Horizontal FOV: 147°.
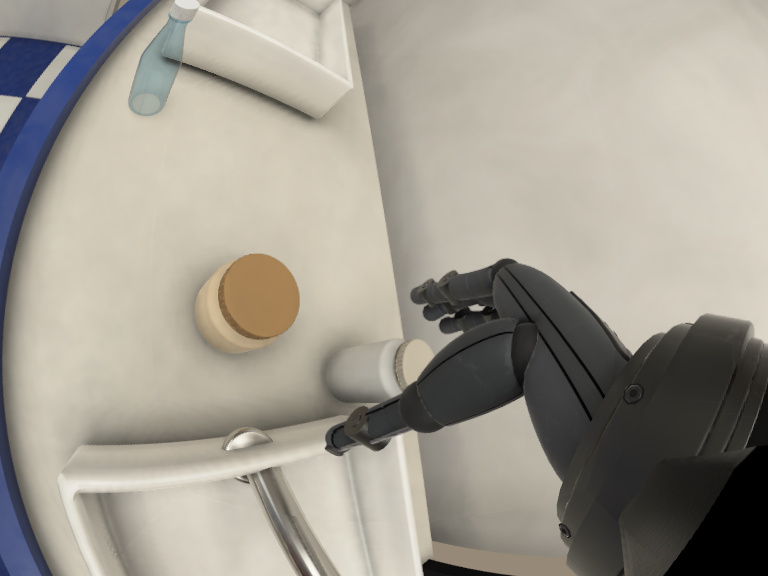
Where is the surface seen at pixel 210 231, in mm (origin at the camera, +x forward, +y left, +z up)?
(306, 204, 66)

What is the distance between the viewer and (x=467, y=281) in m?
0.133

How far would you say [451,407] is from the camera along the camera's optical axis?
0.263 ft

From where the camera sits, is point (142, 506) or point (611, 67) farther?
point (611, 67)

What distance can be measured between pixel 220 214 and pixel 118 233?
0.428 ft

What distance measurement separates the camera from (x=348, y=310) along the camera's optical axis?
0.441 metres

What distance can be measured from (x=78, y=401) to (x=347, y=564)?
14.26 inches

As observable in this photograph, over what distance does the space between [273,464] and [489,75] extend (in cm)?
80.2

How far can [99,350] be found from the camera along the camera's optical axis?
182 mm

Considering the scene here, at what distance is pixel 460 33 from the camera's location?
60.8cm

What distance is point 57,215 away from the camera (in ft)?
0.533

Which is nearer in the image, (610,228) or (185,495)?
(185,495)

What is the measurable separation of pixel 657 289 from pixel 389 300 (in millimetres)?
458

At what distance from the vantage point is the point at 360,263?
48.9 centimetres

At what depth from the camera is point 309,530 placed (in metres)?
0.160

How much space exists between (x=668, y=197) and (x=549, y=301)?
1.639ft

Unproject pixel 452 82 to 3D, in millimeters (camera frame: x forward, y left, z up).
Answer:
(619, -174, 521)

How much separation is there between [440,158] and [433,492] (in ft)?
2.470

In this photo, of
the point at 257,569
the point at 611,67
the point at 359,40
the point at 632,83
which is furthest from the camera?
the point at 359,40

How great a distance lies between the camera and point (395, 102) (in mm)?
748

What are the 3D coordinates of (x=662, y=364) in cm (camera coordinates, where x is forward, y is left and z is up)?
(3.4, -4.8, -1.3)

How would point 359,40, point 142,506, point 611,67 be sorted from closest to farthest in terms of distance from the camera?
point 142,506 → point 611,67 → point 359,40

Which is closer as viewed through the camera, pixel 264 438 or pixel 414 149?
pixel 264 438
